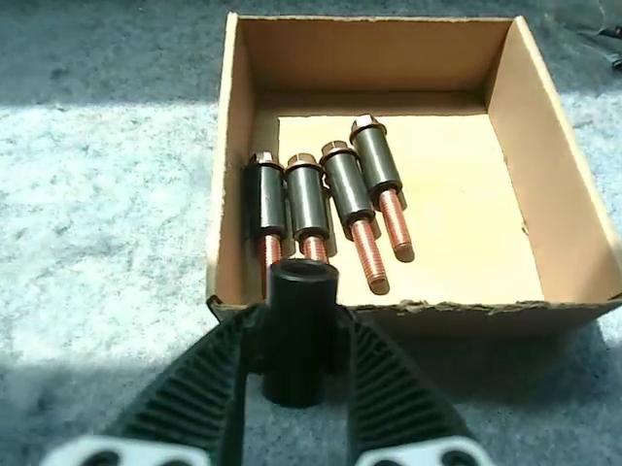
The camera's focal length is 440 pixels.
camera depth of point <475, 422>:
17.7 cm
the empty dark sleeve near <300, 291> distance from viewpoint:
10.5 cm
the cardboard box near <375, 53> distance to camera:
24.2 cm
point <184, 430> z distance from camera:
7.9 cm
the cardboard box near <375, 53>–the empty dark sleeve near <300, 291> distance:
18.1 cm
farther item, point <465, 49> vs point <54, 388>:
Point <465, 49>
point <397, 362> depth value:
9.8 cm
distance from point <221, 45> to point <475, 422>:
26.1 cm
